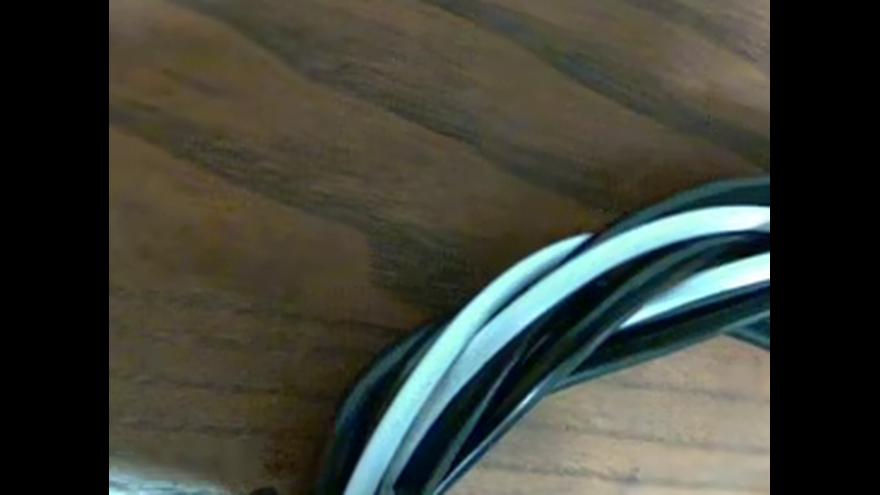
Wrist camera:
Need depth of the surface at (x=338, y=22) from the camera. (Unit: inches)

3.5 in

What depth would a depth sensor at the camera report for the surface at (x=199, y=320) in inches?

3.7 in

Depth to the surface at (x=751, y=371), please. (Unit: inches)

4.9 in

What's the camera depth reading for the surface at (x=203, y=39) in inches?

3.4 in

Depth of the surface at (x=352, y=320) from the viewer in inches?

3.9 in

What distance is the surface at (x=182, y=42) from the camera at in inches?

3.3 in

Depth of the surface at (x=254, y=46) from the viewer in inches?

3.4 in

